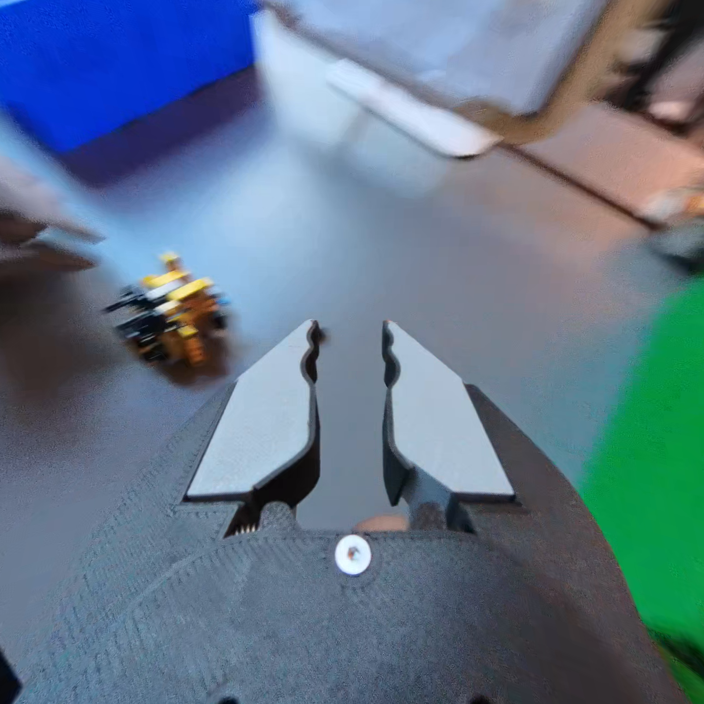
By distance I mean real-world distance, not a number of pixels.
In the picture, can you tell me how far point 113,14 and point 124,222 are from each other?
6.95 inches

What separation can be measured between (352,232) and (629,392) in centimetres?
26.8

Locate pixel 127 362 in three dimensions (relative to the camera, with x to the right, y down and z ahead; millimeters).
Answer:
(-171, 8, 225)

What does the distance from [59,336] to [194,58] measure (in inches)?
13.09

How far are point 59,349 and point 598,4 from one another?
466mm

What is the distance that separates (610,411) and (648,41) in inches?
94.58

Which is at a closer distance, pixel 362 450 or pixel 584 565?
pixel 584 565

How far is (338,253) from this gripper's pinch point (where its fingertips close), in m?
0.147

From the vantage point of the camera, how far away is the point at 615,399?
0.238m

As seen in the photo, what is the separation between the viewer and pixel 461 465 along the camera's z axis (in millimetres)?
69

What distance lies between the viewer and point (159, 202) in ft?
0.934

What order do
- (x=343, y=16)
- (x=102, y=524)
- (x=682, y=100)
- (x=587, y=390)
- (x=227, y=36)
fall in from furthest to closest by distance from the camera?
(x=682, y=100), (x=227, y=36), (x=343, y=16), (x=587, y=390), (x=102, y=524)

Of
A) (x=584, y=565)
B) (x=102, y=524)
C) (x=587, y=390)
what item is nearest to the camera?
(x=584, y=565)

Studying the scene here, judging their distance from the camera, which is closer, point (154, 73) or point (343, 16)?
point (343, 16)

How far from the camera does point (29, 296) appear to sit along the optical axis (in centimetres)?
24.0

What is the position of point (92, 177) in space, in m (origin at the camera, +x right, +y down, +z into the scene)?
(-0.255, -0.172, 0.290)

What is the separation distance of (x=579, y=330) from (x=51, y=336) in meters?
0.436

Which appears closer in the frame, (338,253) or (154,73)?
(338,253)

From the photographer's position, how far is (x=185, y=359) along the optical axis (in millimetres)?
227

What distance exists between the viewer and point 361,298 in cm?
26.0

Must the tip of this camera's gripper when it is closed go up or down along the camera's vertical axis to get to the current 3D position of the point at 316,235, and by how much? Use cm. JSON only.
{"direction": "up", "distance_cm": 9.7}

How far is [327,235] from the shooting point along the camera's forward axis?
0.284m

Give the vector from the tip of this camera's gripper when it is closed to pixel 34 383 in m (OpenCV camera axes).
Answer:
(-0.231, 0.037, 0.062)

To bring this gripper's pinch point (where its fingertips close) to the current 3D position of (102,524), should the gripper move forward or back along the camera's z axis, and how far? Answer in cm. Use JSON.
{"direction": "forward", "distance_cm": 3.0}

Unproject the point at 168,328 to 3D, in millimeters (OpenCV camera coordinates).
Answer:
(-123, -16, 198)

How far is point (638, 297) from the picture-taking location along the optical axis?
10.99 inches

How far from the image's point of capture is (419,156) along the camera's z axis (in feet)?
1.096
